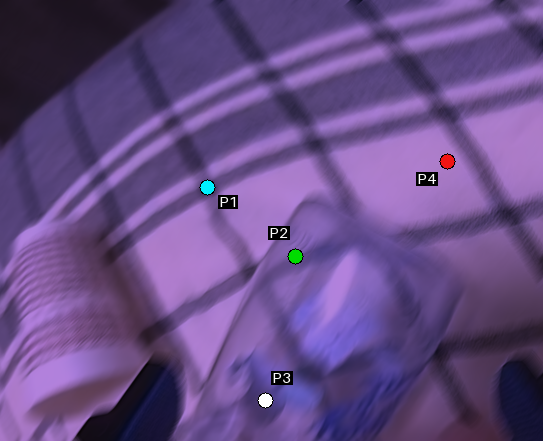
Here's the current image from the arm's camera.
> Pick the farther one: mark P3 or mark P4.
Mark P4.
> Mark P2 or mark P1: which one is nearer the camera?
Mark P2.
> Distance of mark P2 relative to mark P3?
4.7 centimeters.
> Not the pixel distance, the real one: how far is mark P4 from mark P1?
12.0 centimeters.
